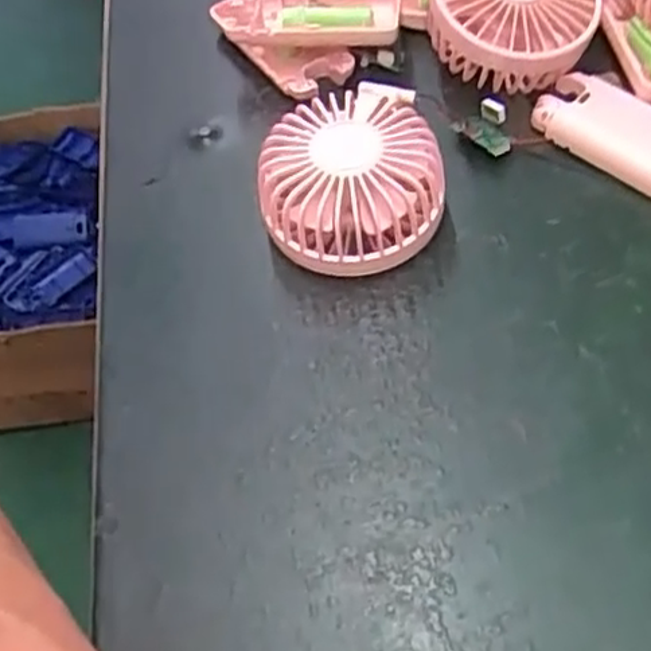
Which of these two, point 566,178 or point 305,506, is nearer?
point 305,506

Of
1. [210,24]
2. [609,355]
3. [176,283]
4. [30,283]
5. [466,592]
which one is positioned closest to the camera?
[466,592]

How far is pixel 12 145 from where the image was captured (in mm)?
1166

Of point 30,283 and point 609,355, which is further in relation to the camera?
point 30,283

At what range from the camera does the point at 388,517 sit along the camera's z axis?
35.2 centimetres

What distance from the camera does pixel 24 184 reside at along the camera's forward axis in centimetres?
114.4

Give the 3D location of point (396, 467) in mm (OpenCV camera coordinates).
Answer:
(29, 58, 361)

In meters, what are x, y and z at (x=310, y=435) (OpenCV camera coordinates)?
(-0.006, 0.046, 0.373)

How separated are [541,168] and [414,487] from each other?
0.183 meters

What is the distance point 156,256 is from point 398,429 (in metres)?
0.155

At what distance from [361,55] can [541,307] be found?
0.179m

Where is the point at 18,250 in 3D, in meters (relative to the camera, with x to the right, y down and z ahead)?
(-0.379, -0.093, 1.097)

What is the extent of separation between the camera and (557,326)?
1.273 ft

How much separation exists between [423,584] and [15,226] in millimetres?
907

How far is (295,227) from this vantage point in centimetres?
40.6

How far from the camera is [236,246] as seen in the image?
435 millimetres

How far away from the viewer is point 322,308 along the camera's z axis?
1.343 ft

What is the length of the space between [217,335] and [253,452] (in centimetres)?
6.2

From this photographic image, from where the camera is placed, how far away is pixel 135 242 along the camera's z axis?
44.5cm

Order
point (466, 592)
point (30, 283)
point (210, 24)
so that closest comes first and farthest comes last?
1. point (466, 592)
2. point (210, 24)
3. point (30, 283)

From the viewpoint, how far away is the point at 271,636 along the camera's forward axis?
335 millimetres

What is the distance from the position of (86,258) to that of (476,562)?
0.837 metres

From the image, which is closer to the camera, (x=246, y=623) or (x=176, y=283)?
(x=246, y=623)
